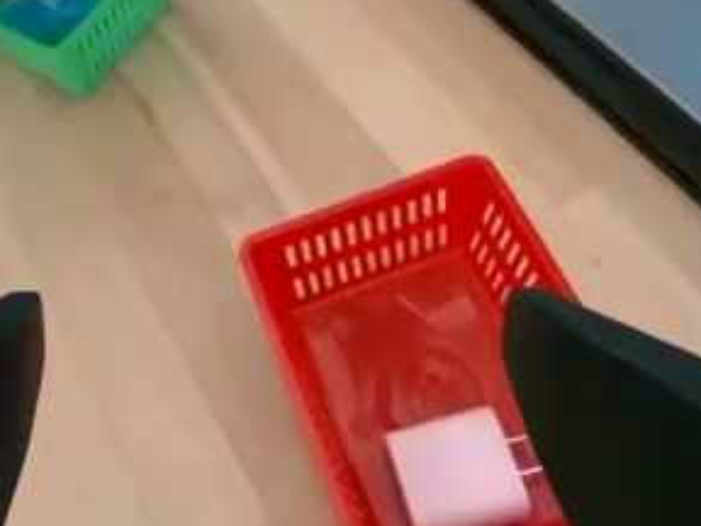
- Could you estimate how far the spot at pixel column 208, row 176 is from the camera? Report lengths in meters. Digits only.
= 0.413
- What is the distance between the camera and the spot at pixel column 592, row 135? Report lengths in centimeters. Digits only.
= 41.7
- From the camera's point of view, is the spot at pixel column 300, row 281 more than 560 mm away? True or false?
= False.
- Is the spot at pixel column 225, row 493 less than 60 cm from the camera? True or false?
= True.
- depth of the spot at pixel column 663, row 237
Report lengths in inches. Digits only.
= 15.4
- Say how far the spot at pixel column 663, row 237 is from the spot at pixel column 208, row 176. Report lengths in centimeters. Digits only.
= 22.0
